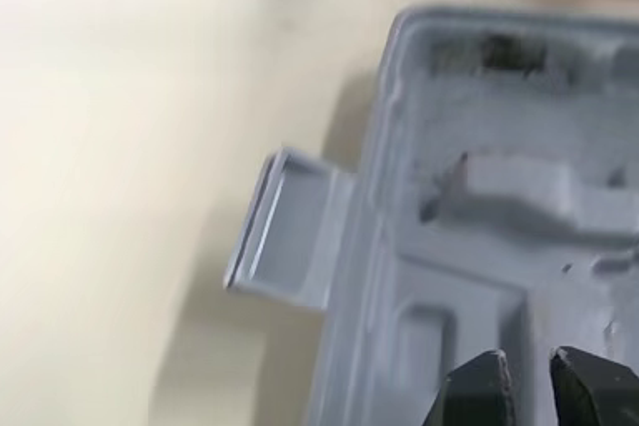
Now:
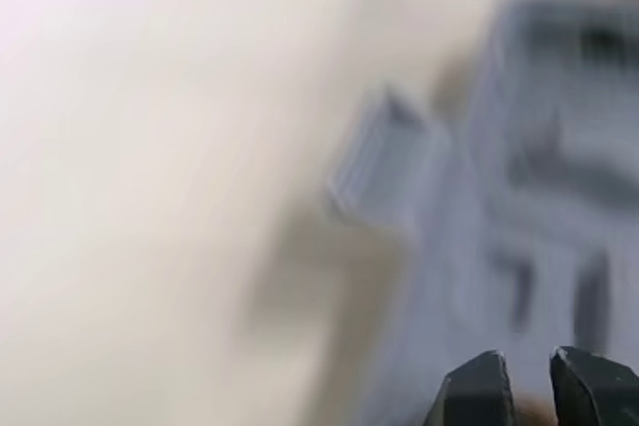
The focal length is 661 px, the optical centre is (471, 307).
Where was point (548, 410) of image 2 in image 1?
out of view
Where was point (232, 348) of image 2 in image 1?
out of view
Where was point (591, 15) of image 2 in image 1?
[488, 23]
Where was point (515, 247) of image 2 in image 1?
[433, 295]
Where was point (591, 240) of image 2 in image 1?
[510, 280]
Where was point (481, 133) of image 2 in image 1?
[387, 169]
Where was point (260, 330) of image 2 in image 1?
[176, 418]
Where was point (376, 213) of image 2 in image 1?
[285, 283]
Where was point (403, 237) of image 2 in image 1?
[316, 305]
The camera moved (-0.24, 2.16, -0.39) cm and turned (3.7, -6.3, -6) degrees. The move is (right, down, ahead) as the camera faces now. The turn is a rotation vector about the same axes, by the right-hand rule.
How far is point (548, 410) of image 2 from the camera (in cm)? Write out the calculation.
In image 1: out of view, so can't triangulate
Estimated depth ~ 12.6 cm
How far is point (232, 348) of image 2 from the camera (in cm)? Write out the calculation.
In image 1: out of view, so can't triangulate
Estimated depth ~ 14.4 cm
